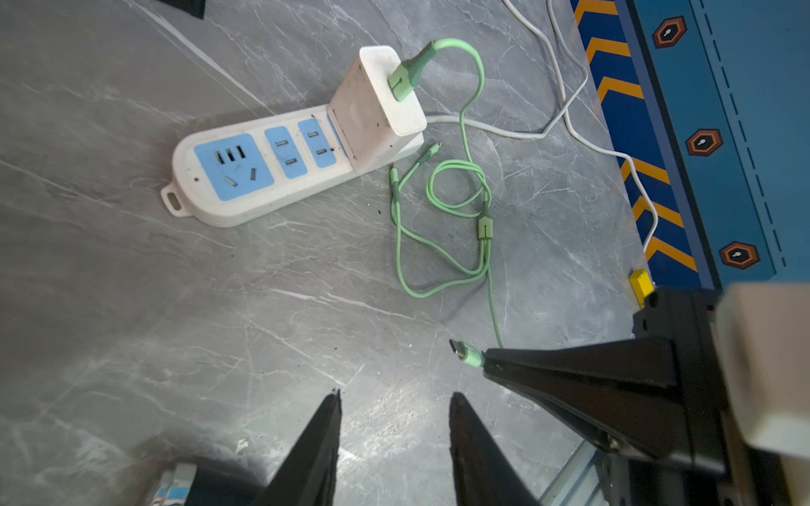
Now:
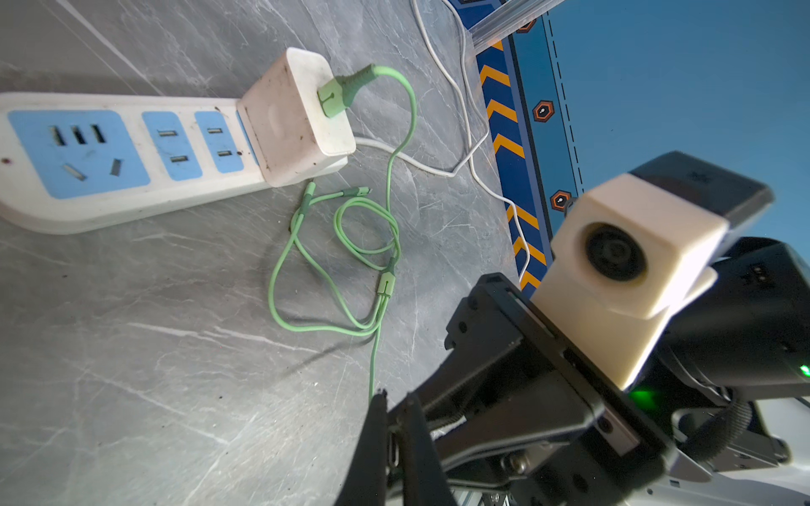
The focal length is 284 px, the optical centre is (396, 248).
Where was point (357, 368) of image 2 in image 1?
[448, 335]
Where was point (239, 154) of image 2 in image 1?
[332, 150]
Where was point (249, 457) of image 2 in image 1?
[360, 398]
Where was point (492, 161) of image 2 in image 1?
[597, 111]
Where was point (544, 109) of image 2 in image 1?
[671, 29]
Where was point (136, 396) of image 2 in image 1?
[280, 341]
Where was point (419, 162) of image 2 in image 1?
[501, 129]
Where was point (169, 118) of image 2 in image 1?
[281, 131]
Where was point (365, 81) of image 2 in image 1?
[427, 58]
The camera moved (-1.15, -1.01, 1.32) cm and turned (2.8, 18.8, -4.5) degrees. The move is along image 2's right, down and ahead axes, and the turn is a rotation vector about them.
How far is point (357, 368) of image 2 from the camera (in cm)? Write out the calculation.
Same point in image 1: (448, 335)
Lens distortion: small
Without the rotation = (448, 335) rotated by (-2.8, -18.8, 4.5) degrees = (346, 351)
Disparity in y = 351 − 368 = -17 px
Pixels from centre = 351 − 248 = 103 px
Depth = (focal length × move down − pixels from centre × move ahead) / disparity = (284 × (-1.01) − 103 × 1.32) / (-17) = (-286.84 − 135.96) / (-17) = -422.8 / (-17) = 24.9 cm
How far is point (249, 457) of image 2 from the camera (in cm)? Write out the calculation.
Same point in image 1: (360, 398)
Lens distortion: small, but non-square pixels can throw off triangulation
Depth ≈ 18.0 cm
